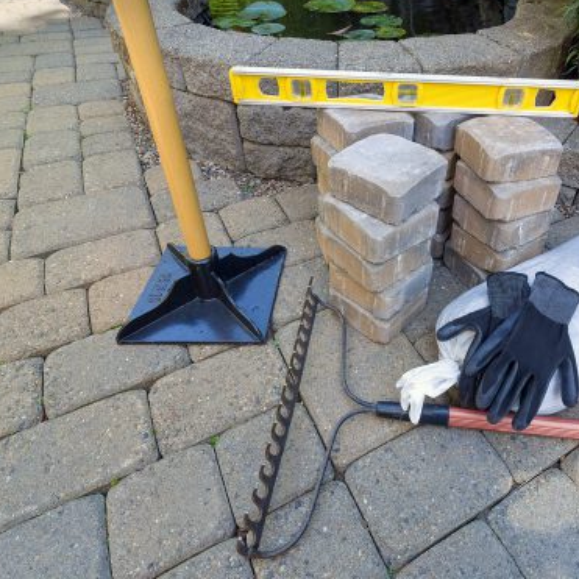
Tell me how far it is between the work glove at pixel 528,355 and the interlocking paver stone at pixel 63,461.
approx. 63.6 cm
Quick one: the work glove at pixel 528,355 or the yellow spirit level, which is farther out from the camera?
the yellow spirit level
